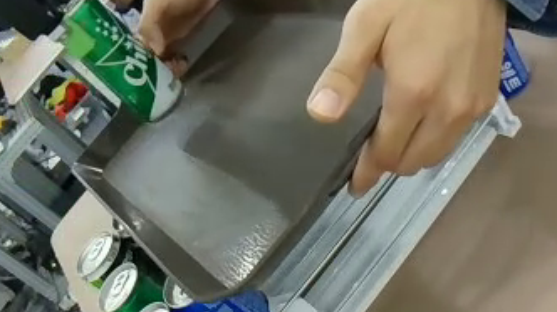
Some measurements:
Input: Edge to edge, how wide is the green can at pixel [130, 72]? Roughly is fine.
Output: about 5 cm
